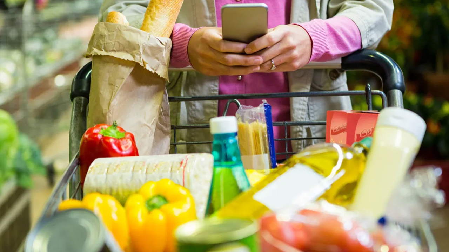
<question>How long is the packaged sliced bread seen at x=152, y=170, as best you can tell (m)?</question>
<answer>Estimated 0.169 m.</answer>
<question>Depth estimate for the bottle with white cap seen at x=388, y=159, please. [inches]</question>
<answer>The depth is 35.4 in.</answer>
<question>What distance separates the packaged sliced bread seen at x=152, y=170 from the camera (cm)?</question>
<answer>I'd estimate 102.5 cm.</answer>
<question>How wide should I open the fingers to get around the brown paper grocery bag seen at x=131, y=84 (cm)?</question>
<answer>Close to 12.8 cm.</answer>
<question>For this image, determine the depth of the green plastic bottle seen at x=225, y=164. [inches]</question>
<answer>Roughly 39.8 in from the viewpoint.</answer>
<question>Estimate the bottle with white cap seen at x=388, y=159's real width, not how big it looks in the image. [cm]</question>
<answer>I'd estimate 5.1 cm.</answer>
